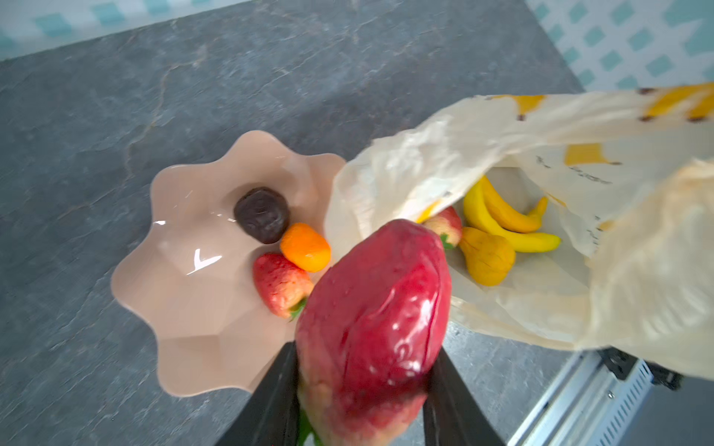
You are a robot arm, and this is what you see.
Q1. Estimate depth: point [429, 247].
A1. 3.2 inches

Q2. In terms of distance to the camera, which is greater: point [421, 84] or point [245, 269]?
A2. point [421, 84]

Q3. Determine whether point [369, 152] or point [427, 239] is closer to the camera.
A3. point [427, 239]

Q4. What's the distance from my viewpoint to point [309, 426]?
A4. 3.1 inches

